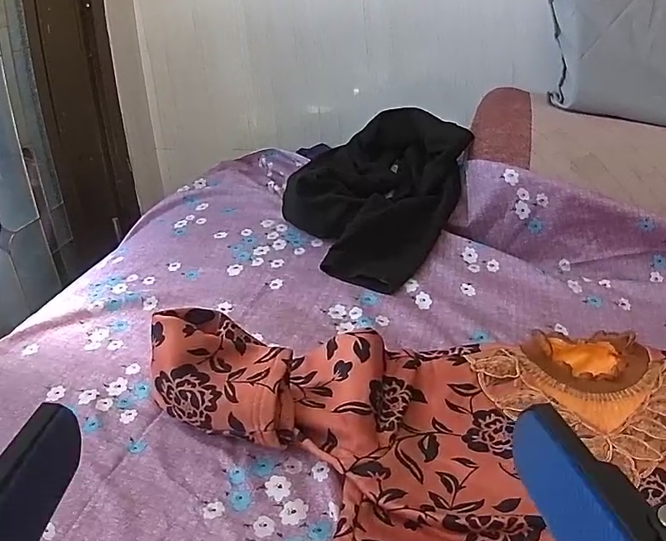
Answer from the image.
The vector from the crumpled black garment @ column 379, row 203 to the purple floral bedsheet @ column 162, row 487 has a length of 0.482 m.
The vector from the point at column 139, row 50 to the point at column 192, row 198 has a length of 0.538 m.
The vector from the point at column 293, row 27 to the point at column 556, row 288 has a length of 0.752 m.
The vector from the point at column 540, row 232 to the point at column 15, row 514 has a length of 0.747 m.
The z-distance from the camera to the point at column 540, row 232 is 0.716 m.
